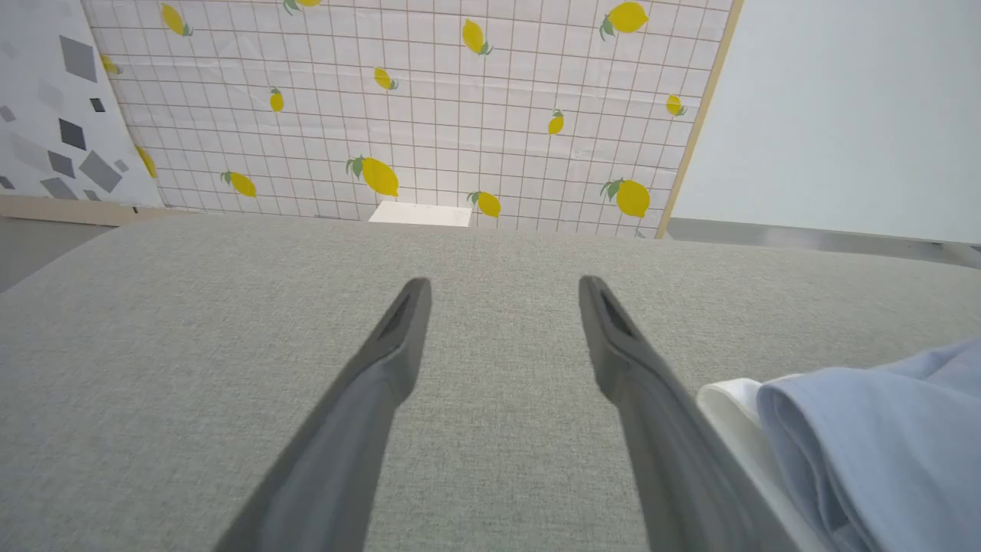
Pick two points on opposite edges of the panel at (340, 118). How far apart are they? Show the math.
True size ≈ 126.0 cm
Endpoints: (125, 118), (697, 118)
Size in the image = 697 - 125 = 572 px
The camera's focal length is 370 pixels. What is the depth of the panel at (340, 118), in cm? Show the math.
Distance = focal length · true size / size in the image = 370 · 126.0 / 572 = 81.5 cm
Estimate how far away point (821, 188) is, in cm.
102.8
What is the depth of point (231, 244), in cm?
33.0
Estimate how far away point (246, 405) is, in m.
0.193
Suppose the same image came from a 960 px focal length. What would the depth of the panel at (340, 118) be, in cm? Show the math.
Distance = focal length · true size / size in the image = 960 · 126.0 / 572 = 211.5 cm
